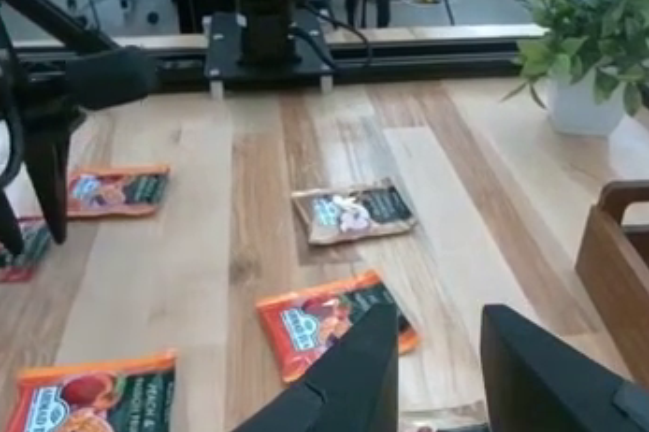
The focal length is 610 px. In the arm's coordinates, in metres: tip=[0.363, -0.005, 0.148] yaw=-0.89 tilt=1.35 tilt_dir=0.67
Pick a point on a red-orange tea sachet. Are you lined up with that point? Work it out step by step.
Red-orange tea sachet: at (94, 406)
Going straight down, the gripper lands: below the picture
Offset right in the picture ≈ -0.136 m
Offset up in the picture ≈ 0.108 m
Picture right, in the arm's axes = (cos(yaw), sin(yaw)) = (cos(-0.89), sin(-0.89)) = (0.629, -0.777)
Picture up, in the arm's axes = (-sin(yaw), cos(yaw)) = (0.777, 0.629)
Move = offset right × picture right + offset up × picture up = -0.136 × (0.629, -0.777) + 0.108 × (0.777, 0.629) = (-0.002, 0.174) m
New position = tip + move = (0.363, -0.005) + (-0.002, 0.174) = (0.361, 0.169) m
Distance to move = √((-0.002)² + 0.174²) = 0.174 m
Lined up (within 0.02 m)? 0.174 ≥ 0.02, so no
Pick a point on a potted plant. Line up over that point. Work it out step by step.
Potted plant: at (614, 2)
Going straight down, the gripper lands: below the picture
Offset right in the picture ≈ 0.166 m
Offset up in the picture ≈ 0.393 m
Picture right, in the arm's axes = (cos(yaw), sin(yaw)) = (cos(-0.89), sin(-0.89)) = (0.629, -0.777)
Picture up, in the arm's axes = (-sin(yaw), cos(yaw)) = (0.777, 0.629)
Move = offset right × picture right + offset up × picture up = 0.166 × (0.629, -0.777) + 0.393 × (0.777, 0.629) = (0.410, 0.118) m
New position = tip + move = (0.363, -0.005) + (0.410, 0.118) = (0.773, 0.113) m
Distance to move = √(0.410² + 0.118²) = 0.427 m
Lined up already (within 0.02 m)? 0.427 ≥ 0.02, so no
